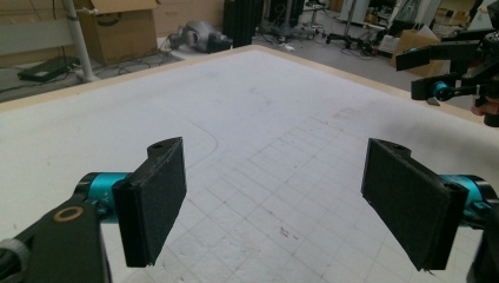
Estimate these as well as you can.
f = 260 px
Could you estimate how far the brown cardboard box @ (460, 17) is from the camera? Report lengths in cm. about 377.8 cm
